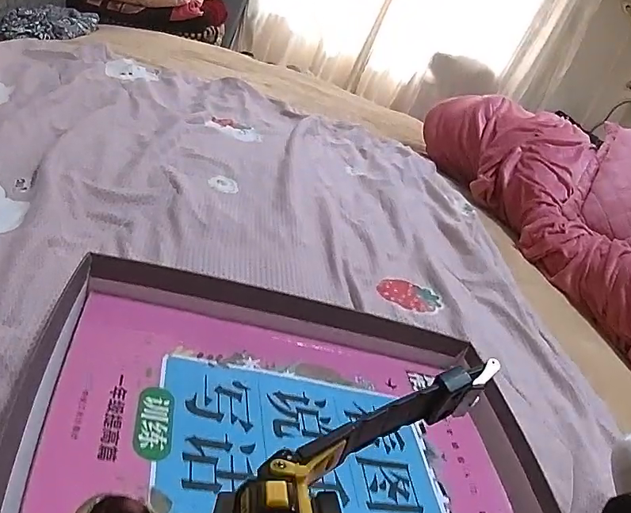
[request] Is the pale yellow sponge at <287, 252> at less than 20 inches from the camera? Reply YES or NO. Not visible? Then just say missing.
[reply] missing
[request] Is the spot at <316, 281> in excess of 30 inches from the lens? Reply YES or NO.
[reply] NO
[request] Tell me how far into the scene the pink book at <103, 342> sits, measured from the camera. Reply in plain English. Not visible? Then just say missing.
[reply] I'd estimate 10.5 inches.
